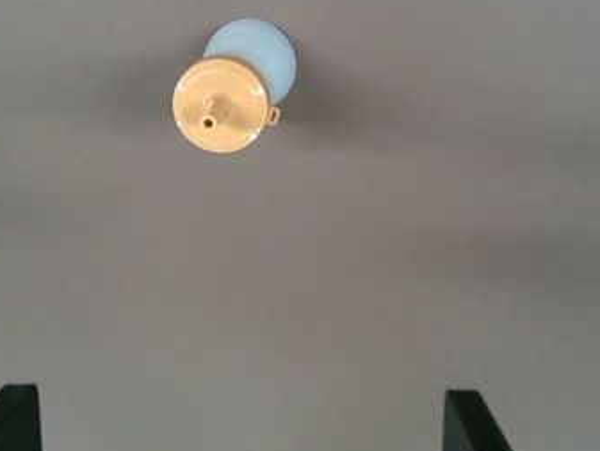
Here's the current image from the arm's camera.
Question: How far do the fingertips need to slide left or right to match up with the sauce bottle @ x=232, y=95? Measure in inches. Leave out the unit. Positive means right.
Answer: -0.8

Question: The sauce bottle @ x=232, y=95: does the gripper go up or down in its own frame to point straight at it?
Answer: up

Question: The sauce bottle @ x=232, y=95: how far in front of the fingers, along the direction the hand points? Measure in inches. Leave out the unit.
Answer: 8.7

